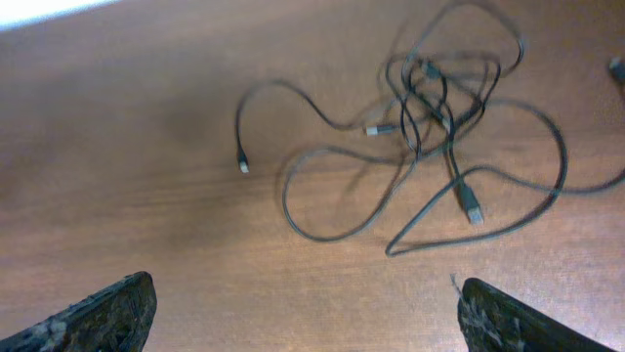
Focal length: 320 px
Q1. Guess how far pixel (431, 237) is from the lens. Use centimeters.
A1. About 32.4 centimeters.

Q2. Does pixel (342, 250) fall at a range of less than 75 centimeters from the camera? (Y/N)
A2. Y.

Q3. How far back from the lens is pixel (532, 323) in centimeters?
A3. About 6.5 centimeters.

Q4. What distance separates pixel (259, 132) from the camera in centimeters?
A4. About 41.0 centimeters.

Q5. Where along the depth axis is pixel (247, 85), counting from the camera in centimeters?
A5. About 44.1 centimeters.

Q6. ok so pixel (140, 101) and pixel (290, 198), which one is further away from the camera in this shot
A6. Pixel (140, 101).

